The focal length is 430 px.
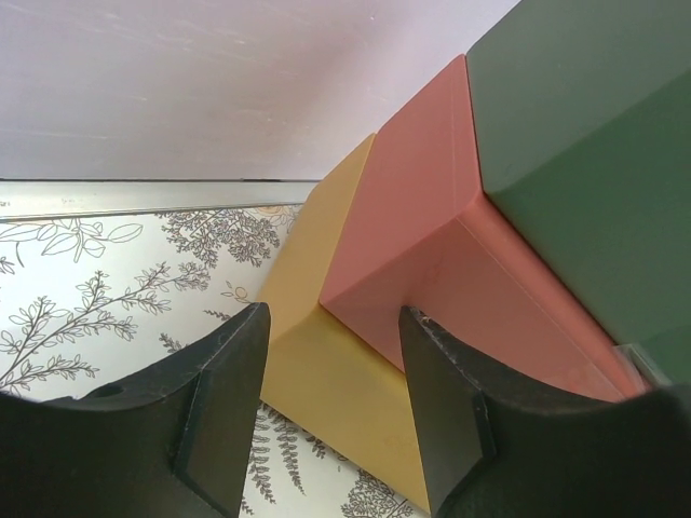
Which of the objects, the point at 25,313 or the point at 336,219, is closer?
the point at 25,313

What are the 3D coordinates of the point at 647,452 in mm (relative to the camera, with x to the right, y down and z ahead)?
(27, 16, 36)

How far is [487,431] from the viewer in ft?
0.211

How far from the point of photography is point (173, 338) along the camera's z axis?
201mm

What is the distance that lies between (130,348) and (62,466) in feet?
0.506

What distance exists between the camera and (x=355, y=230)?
0.183 meters

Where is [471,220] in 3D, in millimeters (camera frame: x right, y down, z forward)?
(39, -12, 122)

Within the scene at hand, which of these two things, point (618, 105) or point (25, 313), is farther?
point (25, 313)

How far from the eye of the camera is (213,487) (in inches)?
3.42

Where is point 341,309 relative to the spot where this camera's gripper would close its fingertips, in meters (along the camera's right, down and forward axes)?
(0.003, -0.001, 0.008)

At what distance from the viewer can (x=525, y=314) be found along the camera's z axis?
0.445 feet

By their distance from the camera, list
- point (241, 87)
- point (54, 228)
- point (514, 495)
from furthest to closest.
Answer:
point (241, 87)
point (54, 228)
point (514, 495)

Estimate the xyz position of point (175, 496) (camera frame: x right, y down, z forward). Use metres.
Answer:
(-0.027, 0.039, 0.070)

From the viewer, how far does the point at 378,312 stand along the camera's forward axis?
0.154m

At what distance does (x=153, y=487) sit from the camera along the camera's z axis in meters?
0.064

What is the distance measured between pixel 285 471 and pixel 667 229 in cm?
18.5

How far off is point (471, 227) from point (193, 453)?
9.1 cm

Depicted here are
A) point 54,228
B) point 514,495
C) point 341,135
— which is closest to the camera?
point 514,495

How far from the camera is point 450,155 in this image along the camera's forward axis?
15.4cm

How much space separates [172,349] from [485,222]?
5.97 inches

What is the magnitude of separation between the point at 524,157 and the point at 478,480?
87 mm

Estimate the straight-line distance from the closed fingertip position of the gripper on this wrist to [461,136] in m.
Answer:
0.082

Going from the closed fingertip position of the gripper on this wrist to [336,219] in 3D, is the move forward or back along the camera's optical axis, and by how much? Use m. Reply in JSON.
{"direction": "forward", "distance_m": 0.067}

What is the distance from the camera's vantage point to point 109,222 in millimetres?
208

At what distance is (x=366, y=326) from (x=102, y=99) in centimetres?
16.0

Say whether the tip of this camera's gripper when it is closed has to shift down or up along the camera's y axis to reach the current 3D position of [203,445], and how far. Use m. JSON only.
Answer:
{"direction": "down", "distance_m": 0.017}

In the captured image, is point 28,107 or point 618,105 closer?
point 618,105
